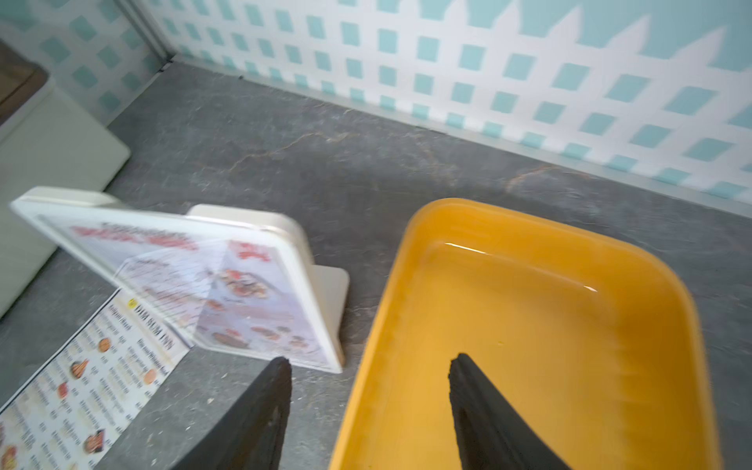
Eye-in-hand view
Measure how far the menu holder seen at (x=228, y=284) is from the gripper's fingertips. Give it in cm. Format: JSON
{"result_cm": 12}
In which lateral direction, left or right, does the yellow tray seen at (x=390, y=292) sit relative to the gripper? Format: JSON
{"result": "right"}
Tell me the along-axis distance from the gripper's tips to the yellow tray seen at (x=390, y=292). Give it in cm. Format: JSON
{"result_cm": 13}
